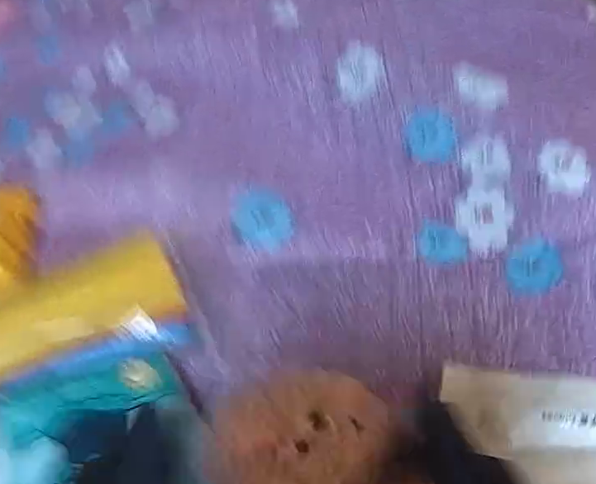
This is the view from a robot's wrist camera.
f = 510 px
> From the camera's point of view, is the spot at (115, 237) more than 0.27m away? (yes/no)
no
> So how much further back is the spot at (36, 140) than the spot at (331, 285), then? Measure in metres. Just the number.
0.102
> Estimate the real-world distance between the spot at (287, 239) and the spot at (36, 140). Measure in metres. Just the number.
0.182
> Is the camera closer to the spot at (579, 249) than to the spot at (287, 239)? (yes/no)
yes
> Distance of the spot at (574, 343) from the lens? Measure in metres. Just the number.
0.136
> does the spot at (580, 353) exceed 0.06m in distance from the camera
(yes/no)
yes
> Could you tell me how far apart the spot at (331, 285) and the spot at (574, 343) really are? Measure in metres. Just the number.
0.080
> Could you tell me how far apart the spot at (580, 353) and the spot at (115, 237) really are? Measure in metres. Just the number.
0.174
